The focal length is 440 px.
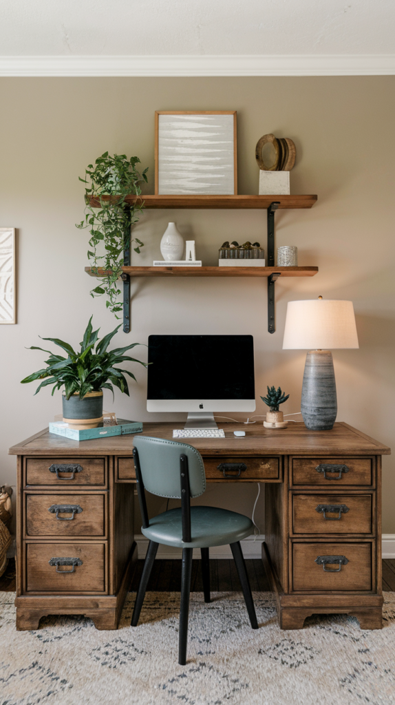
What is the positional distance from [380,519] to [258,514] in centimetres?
82

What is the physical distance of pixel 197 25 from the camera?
217 cm

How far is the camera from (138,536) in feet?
8.22

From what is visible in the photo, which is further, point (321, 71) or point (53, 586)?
point (321, 71)

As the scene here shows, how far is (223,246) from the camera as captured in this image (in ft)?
7.78

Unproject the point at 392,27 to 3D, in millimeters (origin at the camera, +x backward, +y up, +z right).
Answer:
(-2188, 1613, 968)

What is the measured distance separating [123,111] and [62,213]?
0.66m

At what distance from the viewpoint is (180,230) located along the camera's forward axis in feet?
8.17

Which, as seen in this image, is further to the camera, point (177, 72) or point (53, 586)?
point (177, 72)

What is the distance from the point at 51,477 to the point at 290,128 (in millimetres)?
2199

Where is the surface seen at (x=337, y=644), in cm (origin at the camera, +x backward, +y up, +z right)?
(-175, -116, 56)

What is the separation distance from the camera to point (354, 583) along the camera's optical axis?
1837 millimetres

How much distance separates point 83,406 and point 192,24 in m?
1.92

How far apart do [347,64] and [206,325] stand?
1.63 metres

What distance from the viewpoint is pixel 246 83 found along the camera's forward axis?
2.46m

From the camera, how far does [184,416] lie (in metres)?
2.53

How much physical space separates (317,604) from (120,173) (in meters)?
2.20

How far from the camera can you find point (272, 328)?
2482mm

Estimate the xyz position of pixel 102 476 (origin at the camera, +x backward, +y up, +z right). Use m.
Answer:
(-1.85, -0.52, -0.40)

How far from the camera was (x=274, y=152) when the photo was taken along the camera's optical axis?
2449 millimetres

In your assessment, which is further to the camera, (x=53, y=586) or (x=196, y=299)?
(x=196, y=299)
